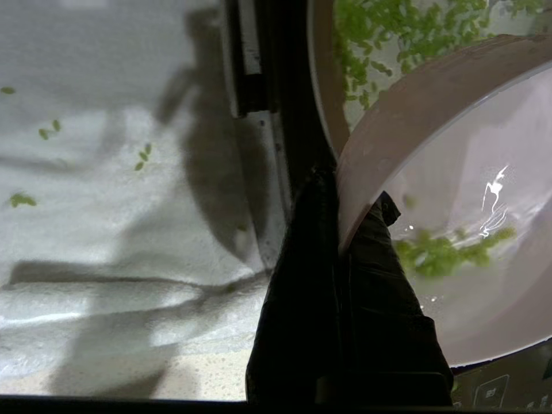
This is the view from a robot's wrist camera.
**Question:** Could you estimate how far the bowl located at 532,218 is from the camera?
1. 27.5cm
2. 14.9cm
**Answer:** 2

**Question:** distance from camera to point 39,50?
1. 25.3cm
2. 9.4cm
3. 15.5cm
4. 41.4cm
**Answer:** 1

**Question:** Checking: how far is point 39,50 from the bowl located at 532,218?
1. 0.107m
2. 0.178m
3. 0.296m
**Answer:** 3

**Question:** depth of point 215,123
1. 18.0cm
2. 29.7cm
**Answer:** 2

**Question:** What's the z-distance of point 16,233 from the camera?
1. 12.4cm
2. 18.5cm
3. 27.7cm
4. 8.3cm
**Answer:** 3

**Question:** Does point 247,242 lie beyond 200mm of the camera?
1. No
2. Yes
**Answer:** 2

